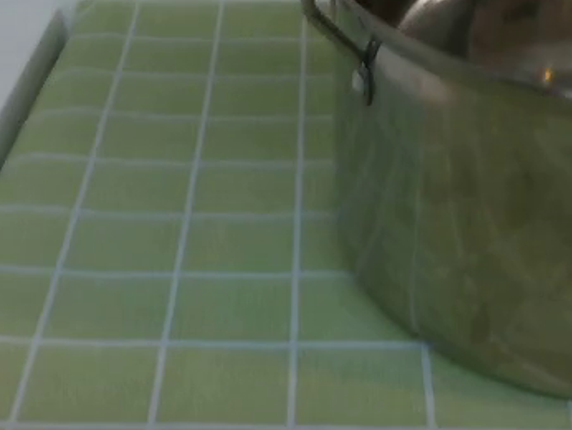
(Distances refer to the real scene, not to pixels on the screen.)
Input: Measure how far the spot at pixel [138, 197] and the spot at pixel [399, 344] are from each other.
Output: 0.168 meters
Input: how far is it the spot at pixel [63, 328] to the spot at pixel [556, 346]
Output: 0.203 meters
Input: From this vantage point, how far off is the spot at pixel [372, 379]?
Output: 0.394 meters
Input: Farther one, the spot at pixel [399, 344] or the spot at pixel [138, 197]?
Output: the spot at pixel [138, 197]
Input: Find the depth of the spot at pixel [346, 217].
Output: 0.434 meters
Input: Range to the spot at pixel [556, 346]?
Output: 0.365 meters
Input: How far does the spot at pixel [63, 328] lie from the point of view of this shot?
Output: 0.424 meters
